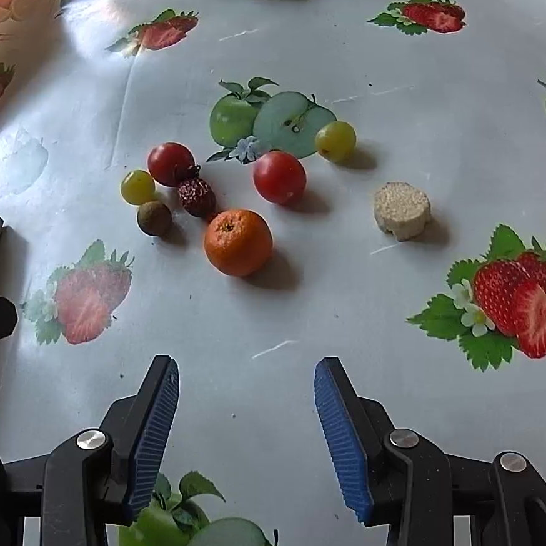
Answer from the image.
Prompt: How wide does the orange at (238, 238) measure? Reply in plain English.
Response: Best guess: 3.4 cm.

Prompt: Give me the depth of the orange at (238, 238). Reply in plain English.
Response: It's 18.9 cm away.

